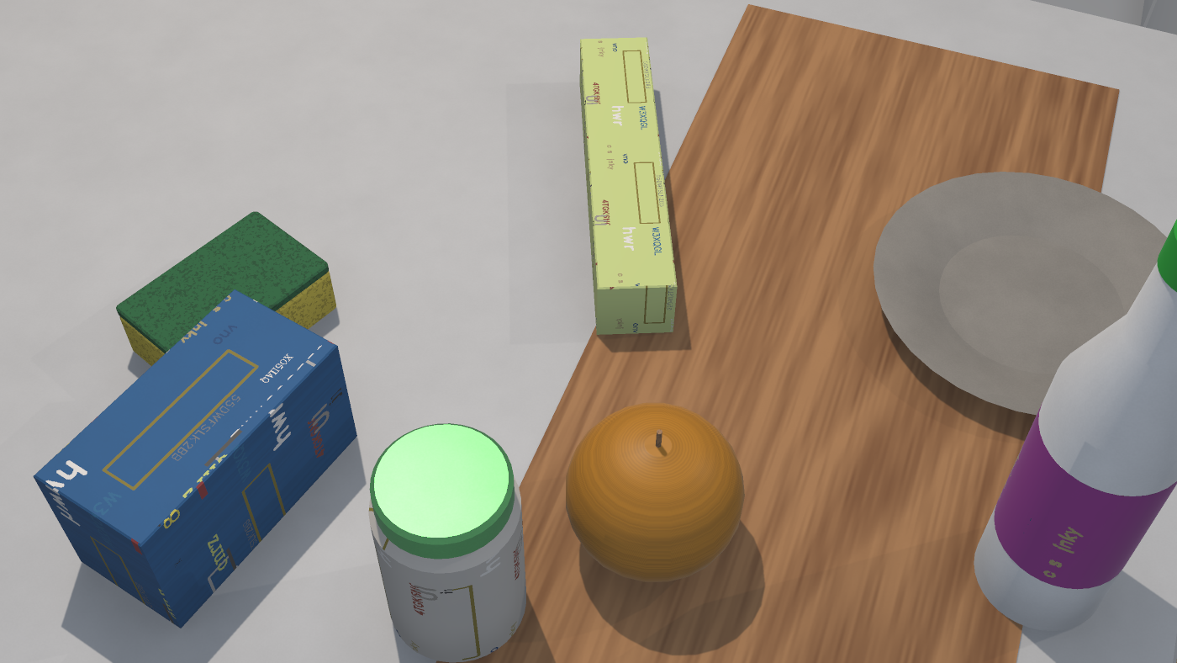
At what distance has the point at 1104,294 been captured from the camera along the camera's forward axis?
2.440 ft

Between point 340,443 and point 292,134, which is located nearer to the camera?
point 340,443

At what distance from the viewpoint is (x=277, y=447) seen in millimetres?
620

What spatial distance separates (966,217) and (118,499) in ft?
1.576

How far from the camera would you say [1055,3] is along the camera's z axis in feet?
6.149

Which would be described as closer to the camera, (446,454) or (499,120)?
(446,454)

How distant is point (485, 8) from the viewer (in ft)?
2.974

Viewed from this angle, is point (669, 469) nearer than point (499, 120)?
Yes

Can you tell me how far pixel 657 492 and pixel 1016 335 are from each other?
25.6cm

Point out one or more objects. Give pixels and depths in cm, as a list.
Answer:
- box [625,189]: 74.3 cm
- jar [449,541]: 52.6 cm

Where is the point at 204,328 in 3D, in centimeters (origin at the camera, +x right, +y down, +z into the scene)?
(-18.0, -0.1, 63.3)

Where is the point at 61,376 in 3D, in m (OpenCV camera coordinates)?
(-0.276, 0.024, 0.708)

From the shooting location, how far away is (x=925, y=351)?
0.702 meters

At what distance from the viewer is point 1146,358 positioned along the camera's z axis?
492 millimetres

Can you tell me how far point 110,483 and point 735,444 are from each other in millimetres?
298

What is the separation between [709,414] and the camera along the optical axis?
0.695 m

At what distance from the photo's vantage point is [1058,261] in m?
0.759

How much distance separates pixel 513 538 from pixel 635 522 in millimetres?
59
